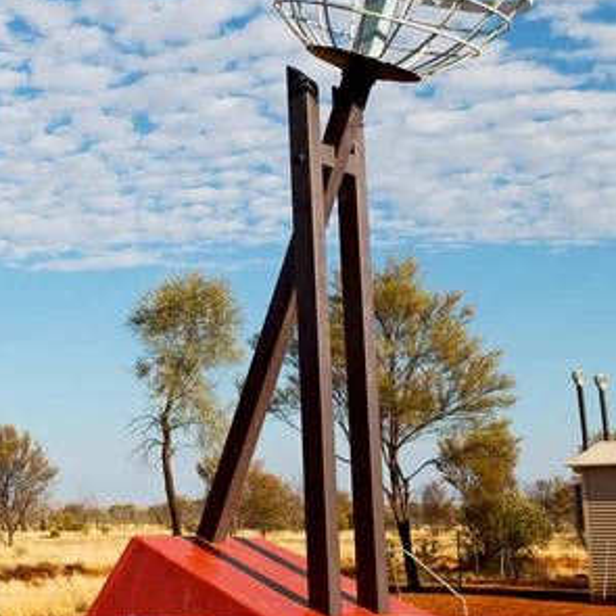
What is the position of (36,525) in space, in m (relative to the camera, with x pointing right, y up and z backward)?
(-12.95, -10.34, -61.31)

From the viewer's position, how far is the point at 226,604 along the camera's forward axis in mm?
7618

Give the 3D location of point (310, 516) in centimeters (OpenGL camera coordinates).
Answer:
(1, -126, -783)

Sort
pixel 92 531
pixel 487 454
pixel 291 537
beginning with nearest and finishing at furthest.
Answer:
pixel 487 454, pixel 291 537, pixel 92 531

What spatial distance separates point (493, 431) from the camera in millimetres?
27723

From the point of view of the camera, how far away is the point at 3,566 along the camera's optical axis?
106 ft

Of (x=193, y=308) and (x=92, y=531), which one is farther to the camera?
(x=92, y=531)

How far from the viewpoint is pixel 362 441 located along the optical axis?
8.22 metres

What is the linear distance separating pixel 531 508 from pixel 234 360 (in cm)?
780

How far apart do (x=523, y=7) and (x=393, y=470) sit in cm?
1822

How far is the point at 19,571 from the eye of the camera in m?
31.2

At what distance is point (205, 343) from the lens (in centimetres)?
3030

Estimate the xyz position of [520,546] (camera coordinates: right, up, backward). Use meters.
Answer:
(4.82, -5.39, -29.50)

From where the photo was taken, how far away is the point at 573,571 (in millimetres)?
32880

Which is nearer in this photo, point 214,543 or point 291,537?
point 214,543

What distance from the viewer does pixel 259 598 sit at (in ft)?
25.5

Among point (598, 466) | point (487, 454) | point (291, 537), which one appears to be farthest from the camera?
point (291, 537)

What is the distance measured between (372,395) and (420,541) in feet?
105

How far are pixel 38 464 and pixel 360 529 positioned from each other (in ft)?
153

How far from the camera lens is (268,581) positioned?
8313 mm

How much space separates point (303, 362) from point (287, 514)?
137 ft

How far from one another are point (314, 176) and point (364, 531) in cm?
229

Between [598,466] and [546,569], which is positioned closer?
[598,466]
